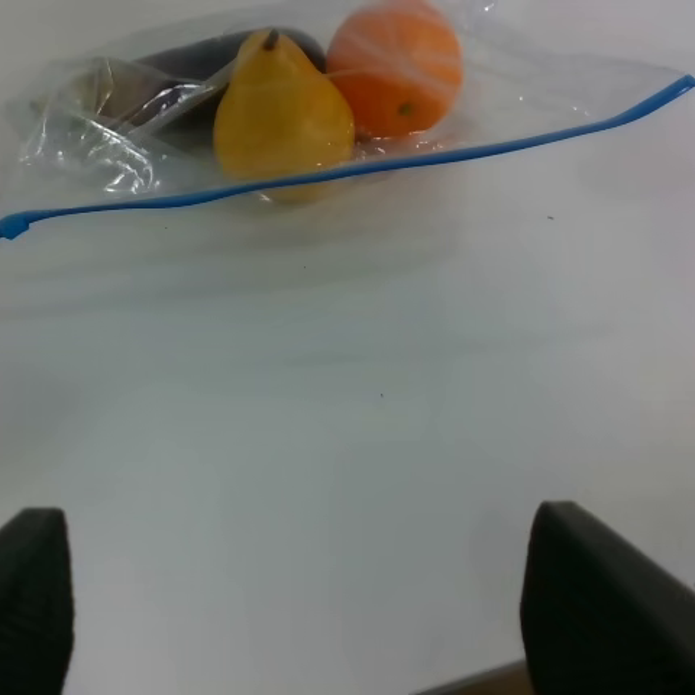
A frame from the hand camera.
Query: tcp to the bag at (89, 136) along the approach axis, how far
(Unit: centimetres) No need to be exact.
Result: approx. 40 centimetres
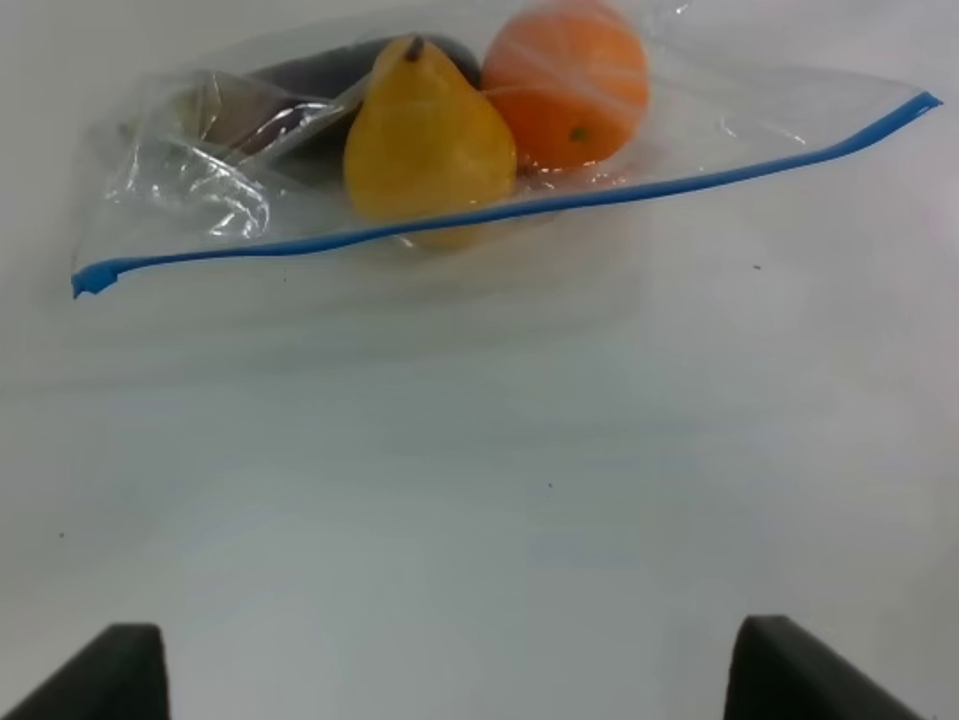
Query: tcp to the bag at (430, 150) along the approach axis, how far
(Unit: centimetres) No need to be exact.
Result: approx. 35 centimetres
